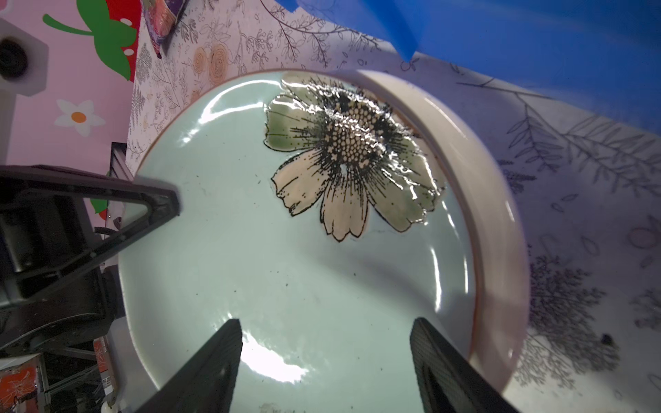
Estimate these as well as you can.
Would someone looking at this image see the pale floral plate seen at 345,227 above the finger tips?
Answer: Yes
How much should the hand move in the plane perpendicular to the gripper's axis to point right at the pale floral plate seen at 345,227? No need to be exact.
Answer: Right by 0.01 m, up by 0.02 m
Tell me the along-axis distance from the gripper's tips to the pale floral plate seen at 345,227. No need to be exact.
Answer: 0.04 m
